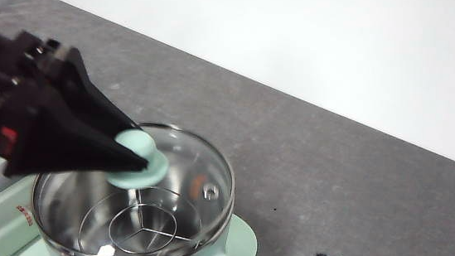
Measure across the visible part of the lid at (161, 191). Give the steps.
True span ~ 15.5 cm
Endpoints: (52, 245), (226, 160)
Span in pixels = sqrt((226 - 52)**2 + (245 - 160)**2) = 194 px
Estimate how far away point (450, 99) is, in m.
0.61
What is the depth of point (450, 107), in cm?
61.4
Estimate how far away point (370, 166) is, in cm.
61.6
